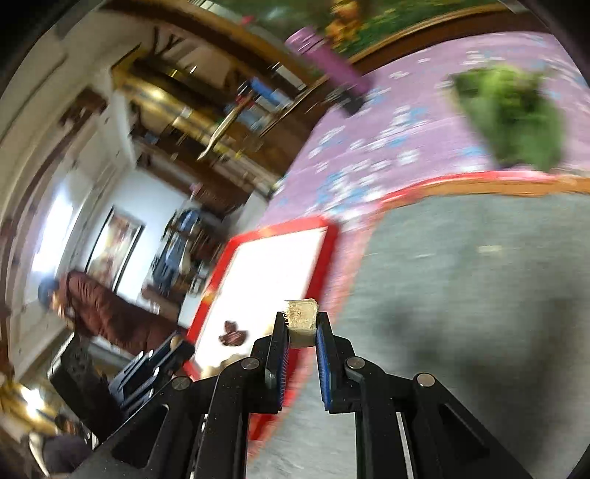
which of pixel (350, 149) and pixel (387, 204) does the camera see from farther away Pixel (350, 149).
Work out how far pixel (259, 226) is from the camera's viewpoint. 471 mm.
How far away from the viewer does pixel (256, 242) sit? 415 mm.
